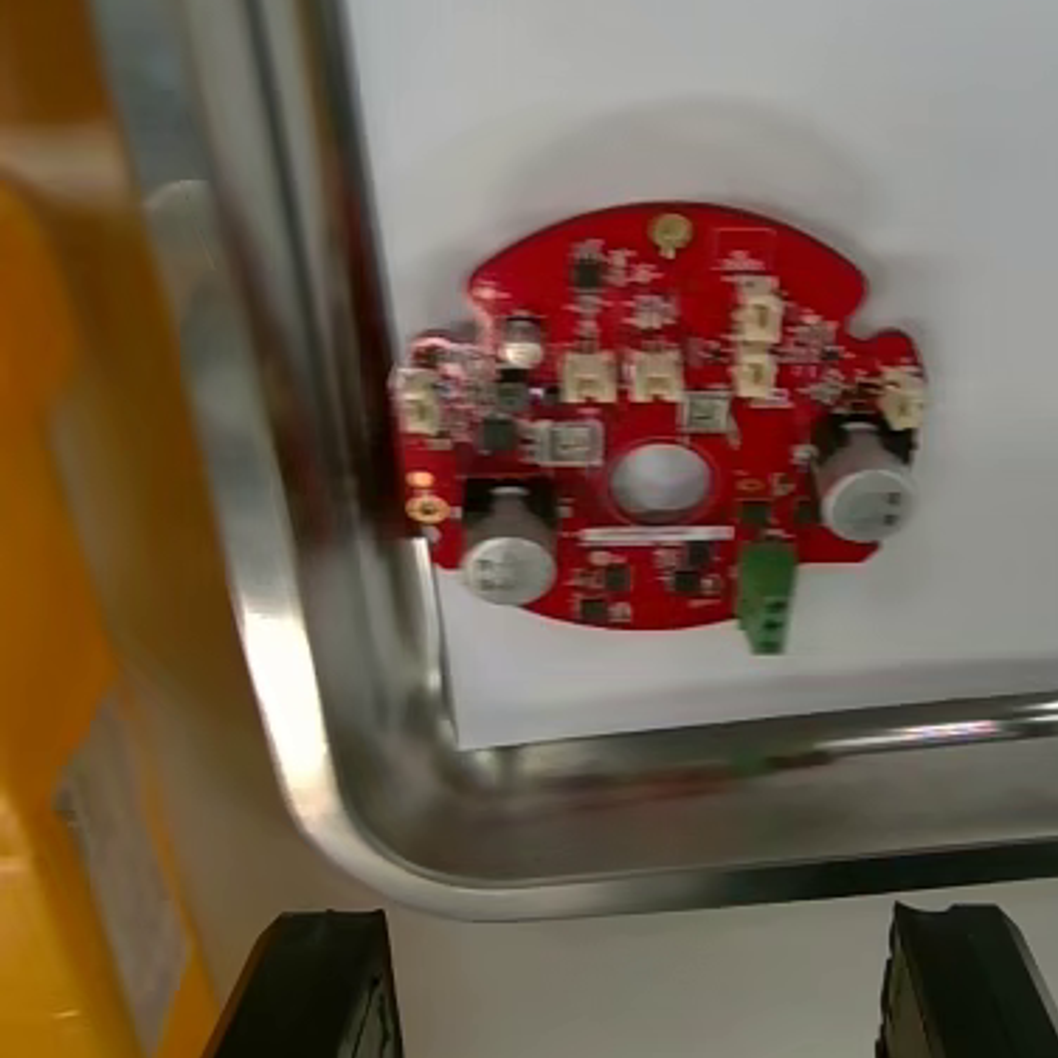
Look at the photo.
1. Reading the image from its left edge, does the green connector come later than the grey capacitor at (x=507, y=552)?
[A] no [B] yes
[B]
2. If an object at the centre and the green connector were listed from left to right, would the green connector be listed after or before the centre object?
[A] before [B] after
[B]
